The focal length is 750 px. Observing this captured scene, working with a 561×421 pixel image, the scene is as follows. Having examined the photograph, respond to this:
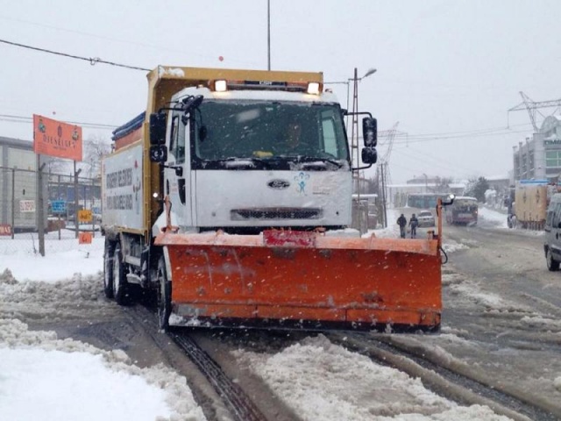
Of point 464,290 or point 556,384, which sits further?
point 464,290

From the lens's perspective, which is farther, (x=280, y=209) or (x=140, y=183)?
(x=140, y=183)

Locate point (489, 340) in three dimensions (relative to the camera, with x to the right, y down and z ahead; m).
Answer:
(2.46, 1.53, 8.86)

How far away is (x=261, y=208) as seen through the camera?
8.64m

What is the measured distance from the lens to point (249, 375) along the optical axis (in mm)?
6891

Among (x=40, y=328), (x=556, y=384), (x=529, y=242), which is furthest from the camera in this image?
(x=529, y=242)

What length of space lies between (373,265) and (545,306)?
17.6ft

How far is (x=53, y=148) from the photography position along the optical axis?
2406 cm

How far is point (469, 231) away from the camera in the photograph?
2346 inches

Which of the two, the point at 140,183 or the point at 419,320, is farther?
the point at 140,183

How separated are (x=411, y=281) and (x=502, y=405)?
2.09 metres

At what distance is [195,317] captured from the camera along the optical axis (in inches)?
310

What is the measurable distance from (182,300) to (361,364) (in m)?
2.04

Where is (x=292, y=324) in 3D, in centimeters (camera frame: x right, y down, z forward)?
(12, 117, 774)

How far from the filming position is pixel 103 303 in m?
13.3

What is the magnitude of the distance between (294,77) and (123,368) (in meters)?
4.95

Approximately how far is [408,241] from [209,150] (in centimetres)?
270

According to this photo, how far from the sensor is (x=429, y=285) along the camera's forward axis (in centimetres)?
764

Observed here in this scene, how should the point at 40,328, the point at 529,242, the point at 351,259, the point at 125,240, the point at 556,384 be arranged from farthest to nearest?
1. the point at 529,242
2. the point at 125,240
3. the point at 40,328
4. the point at 351,259
5. the point at 556,384

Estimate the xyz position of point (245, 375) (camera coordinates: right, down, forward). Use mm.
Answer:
(-318, 1517, 6922)

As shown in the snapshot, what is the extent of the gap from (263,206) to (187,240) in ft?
4.04

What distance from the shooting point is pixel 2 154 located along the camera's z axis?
156 feet

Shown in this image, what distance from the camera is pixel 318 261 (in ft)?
25.9
